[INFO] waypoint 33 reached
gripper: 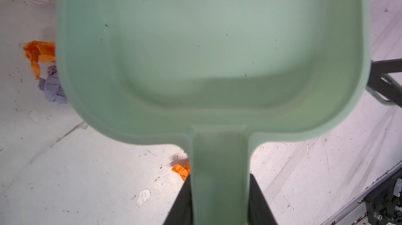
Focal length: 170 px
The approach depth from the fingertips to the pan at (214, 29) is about 3.7 cm.
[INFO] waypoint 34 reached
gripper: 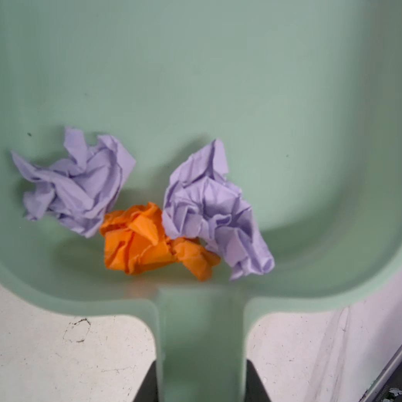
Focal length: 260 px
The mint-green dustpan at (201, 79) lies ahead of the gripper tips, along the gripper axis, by 4.9 cm.
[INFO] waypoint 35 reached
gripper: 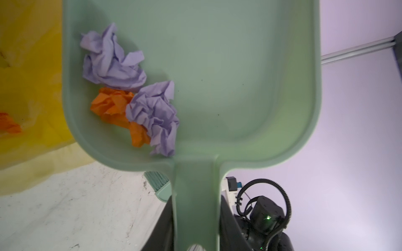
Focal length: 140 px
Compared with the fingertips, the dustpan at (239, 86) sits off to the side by 3.2 cm right.
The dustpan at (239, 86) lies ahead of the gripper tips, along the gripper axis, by 4.3 cm.
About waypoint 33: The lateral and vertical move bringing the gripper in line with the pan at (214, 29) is 0.3 cm left and 7.2 cm up.
